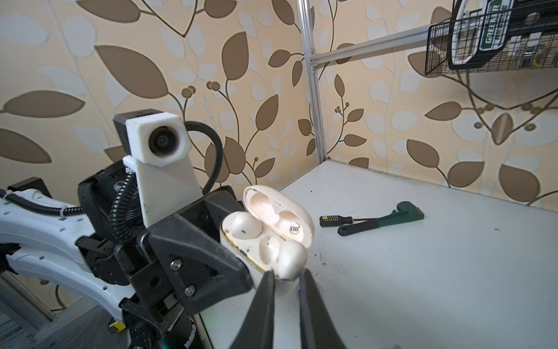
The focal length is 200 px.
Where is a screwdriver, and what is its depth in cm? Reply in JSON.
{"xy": [333, 218], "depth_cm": 55.3}
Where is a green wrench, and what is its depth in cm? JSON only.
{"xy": [389, 218], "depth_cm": 52.1}
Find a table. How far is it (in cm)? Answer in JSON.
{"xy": [437, 272], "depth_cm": 39.6}
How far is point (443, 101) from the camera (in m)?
0.559
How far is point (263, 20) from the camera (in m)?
0.684
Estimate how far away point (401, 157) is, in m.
0.714
